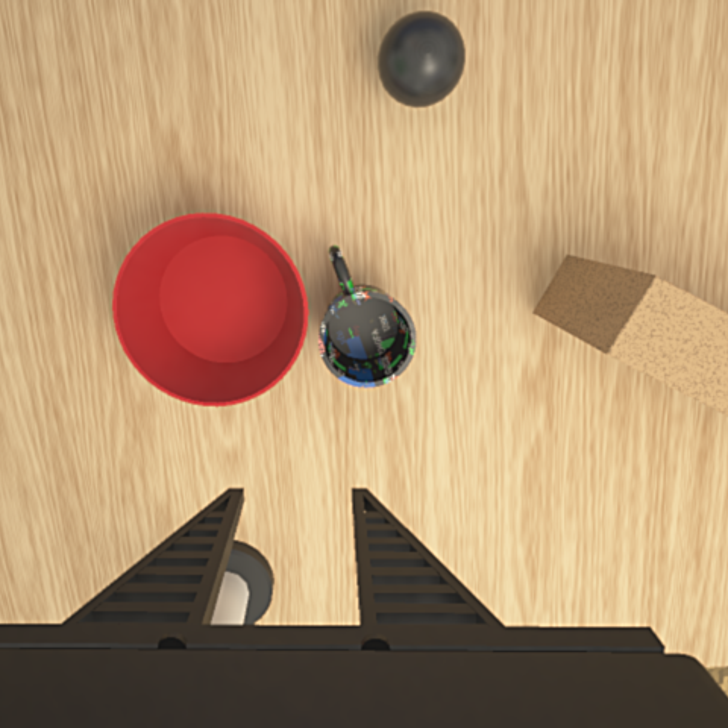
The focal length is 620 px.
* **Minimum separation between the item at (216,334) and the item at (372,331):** 9 mm
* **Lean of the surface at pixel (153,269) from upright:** 18°
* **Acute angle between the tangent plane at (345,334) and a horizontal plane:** 0°
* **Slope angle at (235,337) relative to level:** 0°
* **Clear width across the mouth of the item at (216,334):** 143 mm
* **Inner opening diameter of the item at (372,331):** 67 mm
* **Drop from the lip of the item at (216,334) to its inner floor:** 61 mm
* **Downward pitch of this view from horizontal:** 75°
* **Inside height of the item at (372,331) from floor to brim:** 63 mm
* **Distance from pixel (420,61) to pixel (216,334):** 267 mm
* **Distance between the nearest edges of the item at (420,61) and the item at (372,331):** 115 mm
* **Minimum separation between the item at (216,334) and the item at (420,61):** 138 mm
